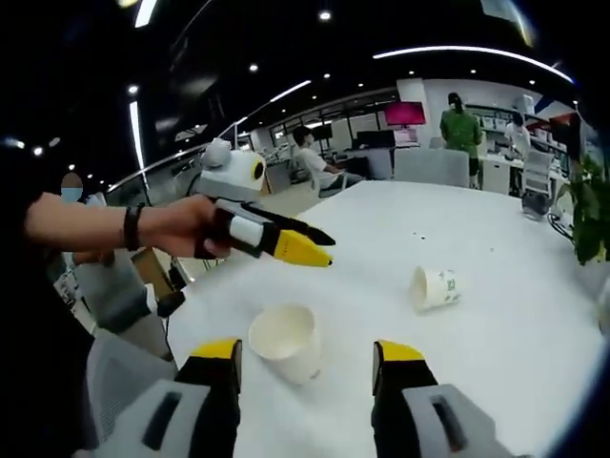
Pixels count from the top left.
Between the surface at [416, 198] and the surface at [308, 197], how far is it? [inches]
About 129.3 inches, straight-line.

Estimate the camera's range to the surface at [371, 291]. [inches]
That's 14.0 inches.

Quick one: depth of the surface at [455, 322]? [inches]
Around 9.3 inches.

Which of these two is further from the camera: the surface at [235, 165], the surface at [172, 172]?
The surface at [172, 172].

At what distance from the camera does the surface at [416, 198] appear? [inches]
The camera is 28.3 inches from the surface at [416, 198].

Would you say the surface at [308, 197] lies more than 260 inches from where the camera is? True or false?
false

